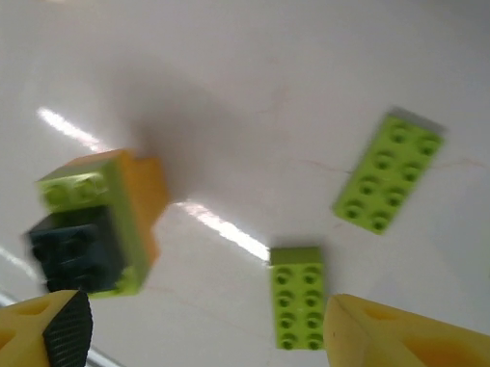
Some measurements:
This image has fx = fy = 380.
how far away is the long lime green lego brick at (401, 151) from the camera in this shot
In inches, please.

7.9 inches

Could a parallel gripper set to 2 inches close around the long lime green lego brick at (401, 151)? Return a boolean.

True

Check the length of the long lime green lego brick at (401, 151). In inches, please.

2.4 inches

